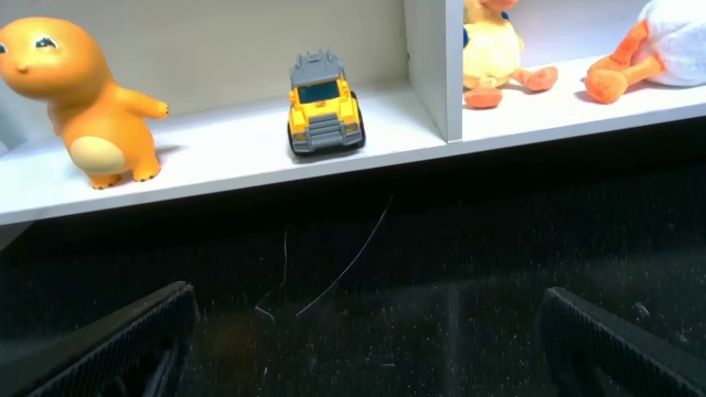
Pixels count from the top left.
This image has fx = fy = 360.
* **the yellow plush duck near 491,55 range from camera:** 32.5 centimetres
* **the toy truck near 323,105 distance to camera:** 28.6 centimetres
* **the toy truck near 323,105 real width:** 5.6 centimetres
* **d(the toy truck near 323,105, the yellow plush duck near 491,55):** 16.5 centimetres
